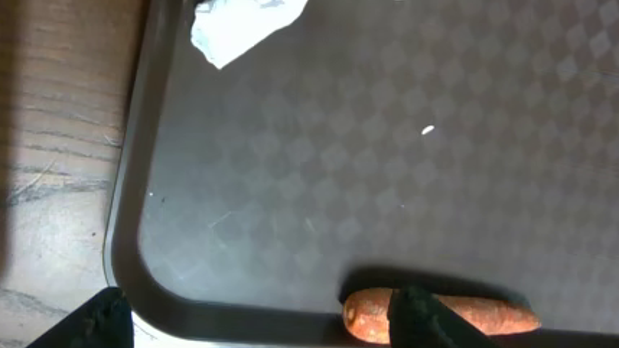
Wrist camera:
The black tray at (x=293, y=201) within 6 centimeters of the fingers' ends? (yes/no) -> No.
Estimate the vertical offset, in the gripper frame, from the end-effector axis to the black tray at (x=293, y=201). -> Down by 5.3 centimeters.
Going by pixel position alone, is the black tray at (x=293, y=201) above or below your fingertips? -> Above.
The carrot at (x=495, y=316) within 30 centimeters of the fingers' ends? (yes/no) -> Yes.
